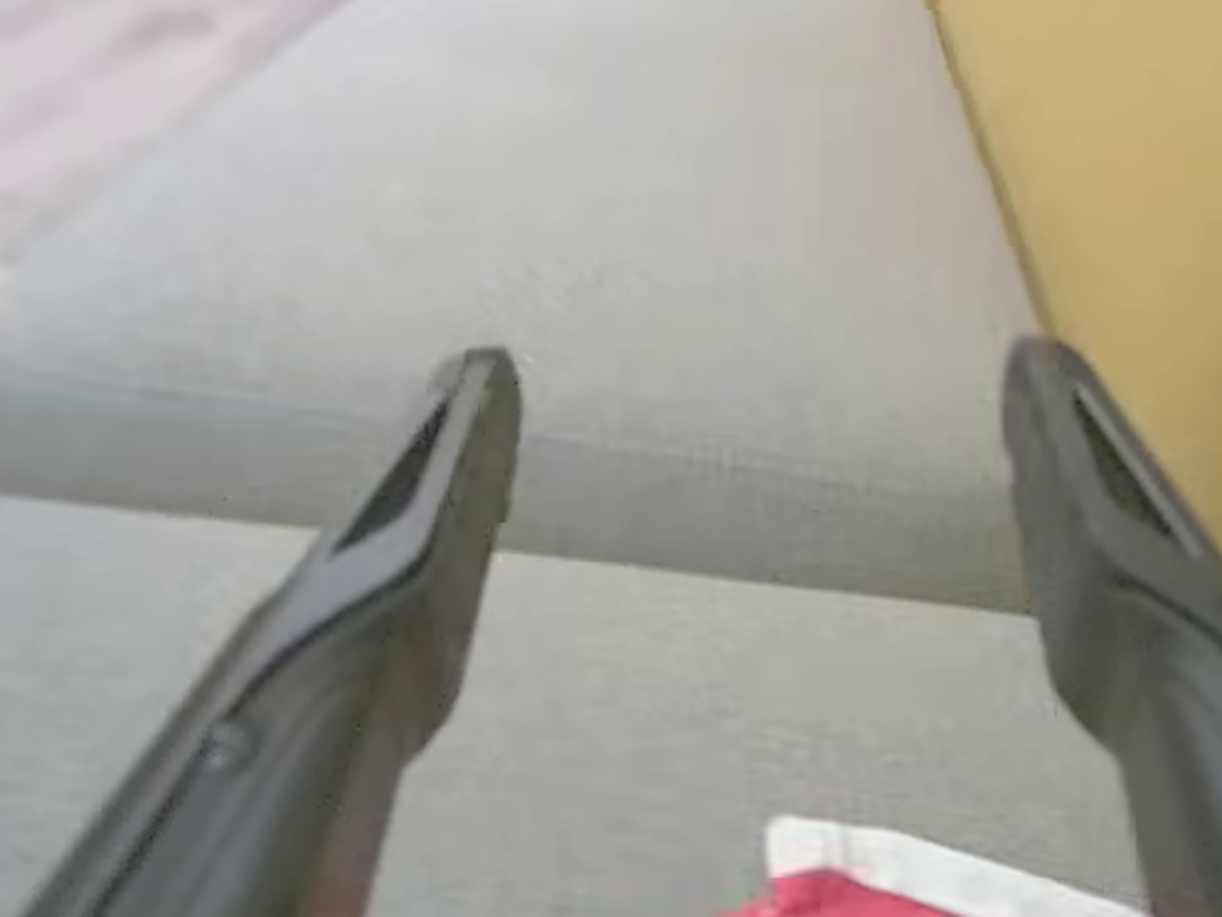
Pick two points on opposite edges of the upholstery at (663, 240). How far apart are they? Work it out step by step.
True size ≈ 51.1 cm
Endpoints: (126, 177), (1022, 283)
Apparent size = √((1022 − 126)² + (283 − 177)²) = 902 px
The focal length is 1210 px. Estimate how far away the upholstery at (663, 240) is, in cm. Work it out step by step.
Depth = focal length × true size / apparent size = 1210 × 51.1 / 902 = 68.5 cm
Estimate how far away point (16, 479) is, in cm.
53.0
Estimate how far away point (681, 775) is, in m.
0.338
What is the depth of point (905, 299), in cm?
65.5
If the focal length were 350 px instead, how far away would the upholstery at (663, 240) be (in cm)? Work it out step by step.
Depth = focal length × true size / apparent size = 350 × 51.1 / 902 = 19.8 cm
